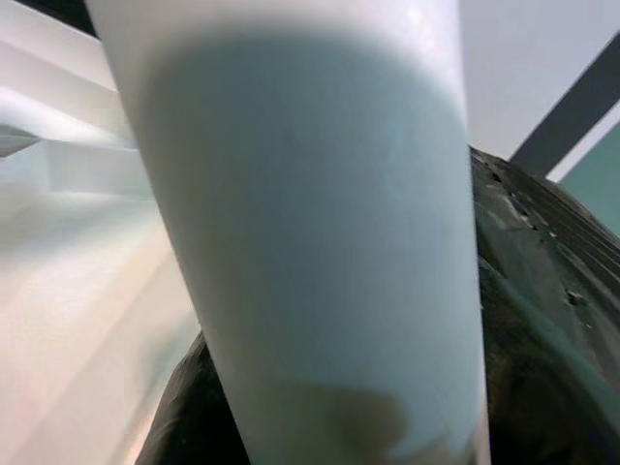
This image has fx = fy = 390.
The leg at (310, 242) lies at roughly 2.3 inches from the camera.
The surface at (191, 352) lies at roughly 2.8 inches from the camera.
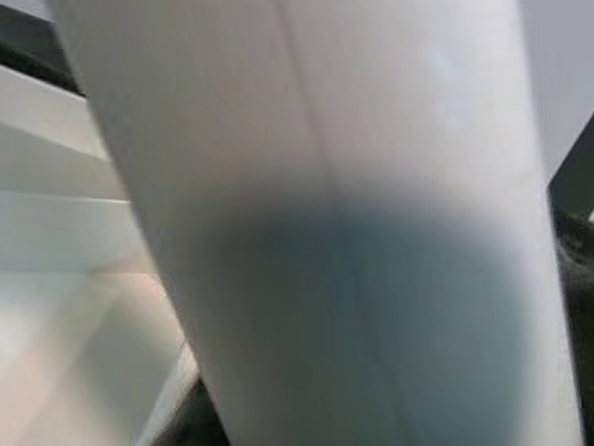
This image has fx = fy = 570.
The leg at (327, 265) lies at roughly 2.1 inches from the camera.
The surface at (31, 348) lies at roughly 8.0 inches from the camera.
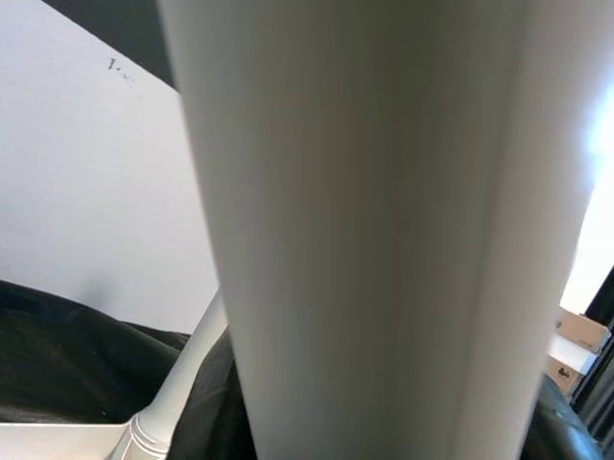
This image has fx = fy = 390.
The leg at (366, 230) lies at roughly 2.0 inches from the camera.
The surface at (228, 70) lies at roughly 2.0 inches from the camera.
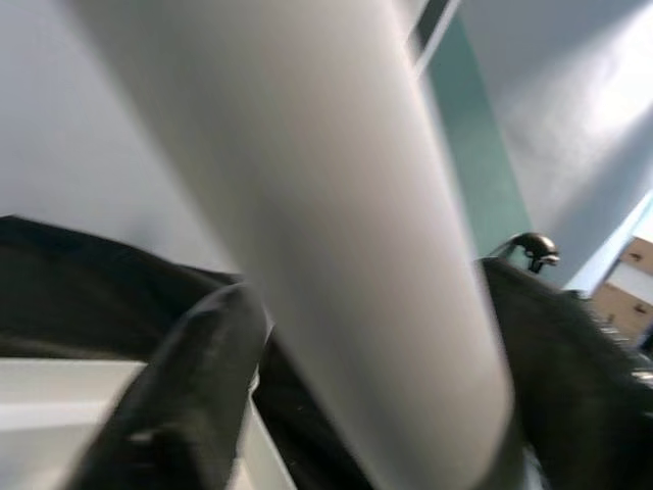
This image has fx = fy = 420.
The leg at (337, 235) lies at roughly 2.4 inches from the camera.
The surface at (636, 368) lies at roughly 2.3 inches from the camera.
